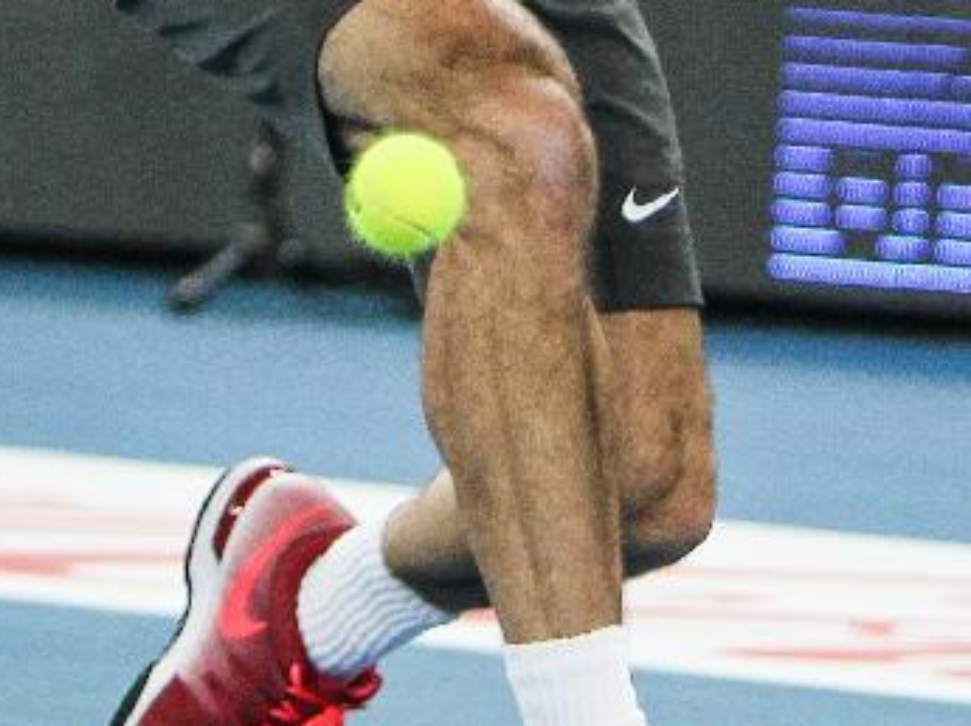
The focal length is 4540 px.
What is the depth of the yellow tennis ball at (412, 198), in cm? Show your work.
Endpoints: (405, 133), (405, 264)
Physical size ≈ 11.6 cm
Size in the image = 264 − 133 = 131 px
Depth = focal length × physical size / size in the image = 4540 × 11.6 / 131 = 402.0 cm
